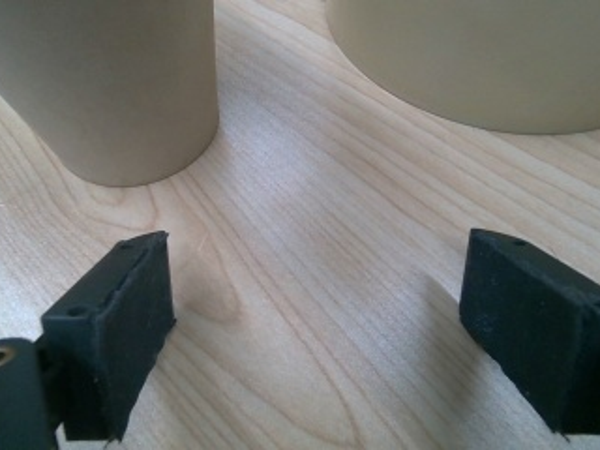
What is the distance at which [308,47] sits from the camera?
154 millimetres

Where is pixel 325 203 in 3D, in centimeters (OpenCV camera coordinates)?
(0.7, -0.6, 11.9)

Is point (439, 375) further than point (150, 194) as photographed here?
No

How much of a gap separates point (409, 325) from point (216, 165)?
72 mm

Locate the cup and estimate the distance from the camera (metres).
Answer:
(102, 75), 0.084 metres

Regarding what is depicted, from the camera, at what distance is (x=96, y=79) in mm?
84

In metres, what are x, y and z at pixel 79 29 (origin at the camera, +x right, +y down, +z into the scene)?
(-0.040, -0.036, 0.073)

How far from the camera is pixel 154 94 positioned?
0.10 metres

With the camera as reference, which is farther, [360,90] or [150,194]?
[360,90]

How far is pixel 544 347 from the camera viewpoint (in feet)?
0.22

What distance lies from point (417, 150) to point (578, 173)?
0.161 feet

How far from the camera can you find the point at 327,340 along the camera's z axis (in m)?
0.10

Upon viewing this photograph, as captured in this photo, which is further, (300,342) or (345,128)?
(345,128)

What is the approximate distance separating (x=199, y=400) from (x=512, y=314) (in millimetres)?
68

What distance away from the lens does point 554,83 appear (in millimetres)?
119

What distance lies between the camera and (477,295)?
0.08 meters

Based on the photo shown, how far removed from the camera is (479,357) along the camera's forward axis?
0.10 meters

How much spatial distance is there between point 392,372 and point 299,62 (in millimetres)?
110
